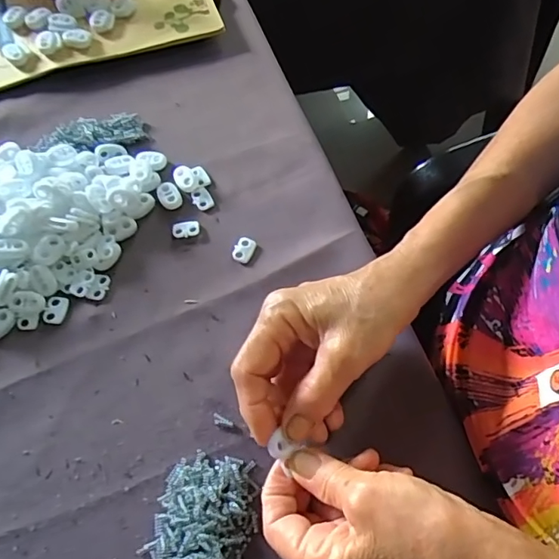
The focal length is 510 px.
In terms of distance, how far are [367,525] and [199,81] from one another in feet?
1.224

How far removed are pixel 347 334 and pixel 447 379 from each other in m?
0.108

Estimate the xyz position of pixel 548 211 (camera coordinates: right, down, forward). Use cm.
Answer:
(16.4, -4.1, 29.2)

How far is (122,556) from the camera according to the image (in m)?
0.291

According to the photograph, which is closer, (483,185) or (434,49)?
(483,185)

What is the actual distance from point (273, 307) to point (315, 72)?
55.1cm

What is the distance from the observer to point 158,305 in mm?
355

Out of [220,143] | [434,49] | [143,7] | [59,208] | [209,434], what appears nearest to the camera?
[209,434]

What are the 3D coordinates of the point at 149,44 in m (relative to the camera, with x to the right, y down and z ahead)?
(-0.107, -0.200, 0.455)

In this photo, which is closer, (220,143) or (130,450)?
(130,450)

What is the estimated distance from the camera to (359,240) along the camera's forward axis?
14.23 inches

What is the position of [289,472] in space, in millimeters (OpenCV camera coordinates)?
(7, 102, 269)

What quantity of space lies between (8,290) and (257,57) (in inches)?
10.86

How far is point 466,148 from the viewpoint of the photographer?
0.424 m

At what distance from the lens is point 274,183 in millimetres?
394

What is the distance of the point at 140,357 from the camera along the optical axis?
34.1 cm

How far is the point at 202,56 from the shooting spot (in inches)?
18.04

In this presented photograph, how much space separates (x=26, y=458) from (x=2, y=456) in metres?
0.013

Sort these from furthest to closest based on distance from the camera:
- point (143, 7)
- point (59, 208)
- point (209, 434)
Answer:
1. point (143, 7)
2. point (59, 208)
3. point (209, 434)

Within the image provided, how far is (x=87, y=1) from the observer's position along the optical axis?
1.529ft

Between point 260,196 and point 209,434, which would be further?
point 260,196

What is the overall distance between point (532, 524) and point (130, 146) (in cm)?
37.3

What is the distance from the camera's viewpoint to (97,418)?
32.6 cm
